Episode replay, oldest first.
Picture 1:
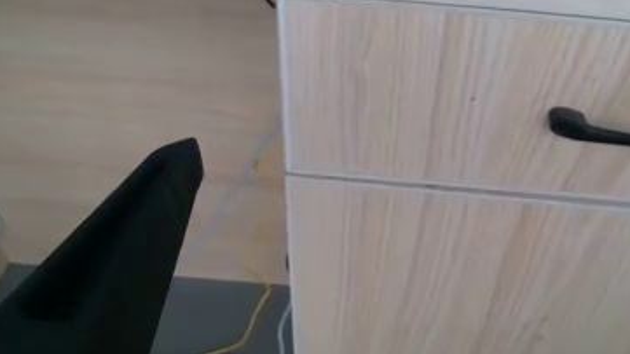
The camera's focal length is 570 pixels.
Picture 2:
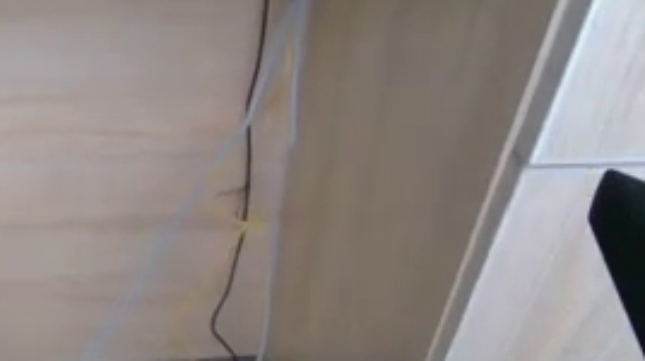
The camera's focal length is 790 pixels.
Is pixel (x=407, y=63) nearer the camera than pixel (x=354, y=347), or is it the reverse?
pixel (x=407, y=63)
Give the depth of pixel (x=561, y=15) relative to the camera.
45.8 centimeters
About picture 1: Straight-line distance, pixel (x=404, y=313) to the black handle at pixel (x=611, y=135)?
25.6 centimeters
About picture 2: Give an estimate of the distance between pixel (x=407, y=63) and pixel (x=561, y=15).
22.6 centimeters
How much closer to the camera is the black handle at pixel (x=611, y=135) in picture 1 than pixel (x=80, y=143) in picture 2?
69.9 centimeters
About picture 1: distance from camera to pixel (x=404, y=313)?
51.8 centimeters
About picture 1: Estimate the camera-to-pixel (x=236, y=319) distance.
130.9 centimeters
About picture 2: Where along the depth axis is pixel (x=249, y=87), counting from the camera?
103.4 centimeters
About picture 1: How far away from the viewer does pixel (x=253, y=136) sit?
108.7 centimeters
